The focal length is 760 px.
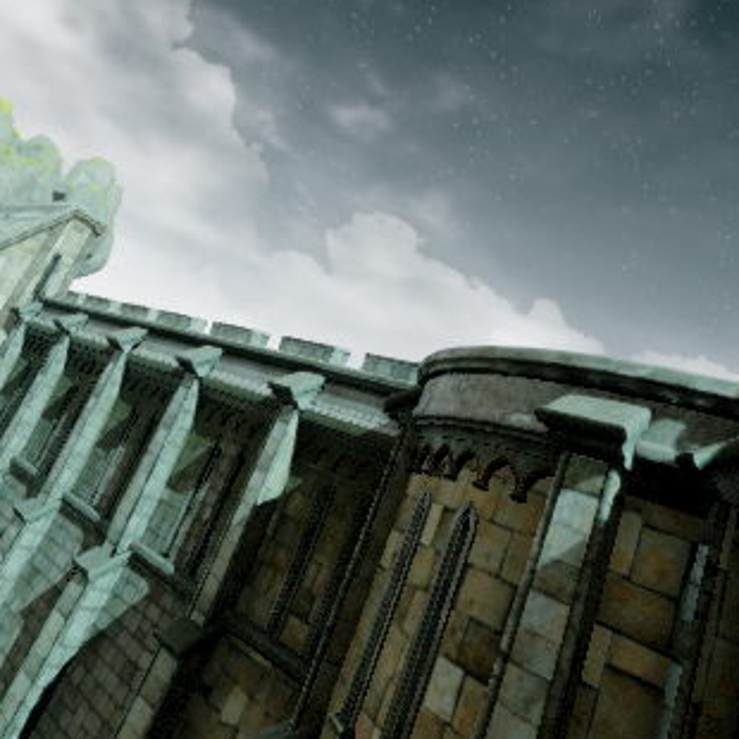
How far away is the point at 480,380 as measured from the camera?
28.7 ft

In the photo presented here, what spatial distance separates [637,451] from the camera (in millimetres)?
6923

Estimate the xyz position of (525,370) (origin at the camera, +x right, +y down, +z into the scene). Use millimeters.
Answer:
(1611, -56, 8023)

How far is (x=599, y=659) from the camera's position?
6.88 m

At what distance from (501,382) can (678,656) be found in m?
2.97

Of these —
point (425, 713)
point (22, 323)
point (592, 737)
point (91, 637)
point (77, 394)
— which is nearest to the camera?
point (592, 737)

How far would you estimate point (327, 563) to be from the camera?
43.4 feet

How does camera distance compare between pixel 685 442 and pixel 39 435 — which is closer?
pixel 685 442

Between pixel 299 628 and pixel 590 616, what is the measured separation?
7165 mm

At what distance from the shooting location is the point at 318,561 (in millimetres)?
13387

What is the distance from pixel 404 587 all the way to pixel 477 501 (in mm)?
1393

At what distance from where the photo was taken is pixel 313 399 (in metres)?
14.7

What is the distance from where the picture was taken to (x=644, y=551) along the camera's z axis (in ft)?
22.7

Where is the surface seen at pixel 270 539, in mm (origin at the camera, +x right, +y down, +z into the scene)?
(-1744, 2823, 14319)

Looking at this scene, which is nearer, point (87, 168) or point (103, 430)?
point (103, 430)

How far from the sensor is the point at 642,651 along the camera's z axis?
6717 mm

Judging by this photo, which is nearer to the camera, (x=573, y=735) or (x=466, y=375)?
(x=573, y=735)

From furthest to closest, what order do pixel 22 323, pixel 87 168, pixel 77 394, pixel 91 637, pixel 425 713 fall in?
pixel 87 168 → pixel 22 323 → pixel 77 394 → pixel 91 637 → pixel 425 713

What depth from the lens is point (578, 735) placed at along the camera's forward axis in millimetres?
6803

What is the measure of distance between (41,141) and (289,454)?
46676 millimetres

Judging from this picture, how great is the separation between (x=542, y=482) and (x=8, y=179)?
40.3 metres

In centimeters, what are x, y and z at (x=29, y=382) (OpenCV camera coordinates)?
(-1031, 18, 2373)

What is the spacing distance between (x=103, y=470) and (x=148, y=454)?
2465 mm
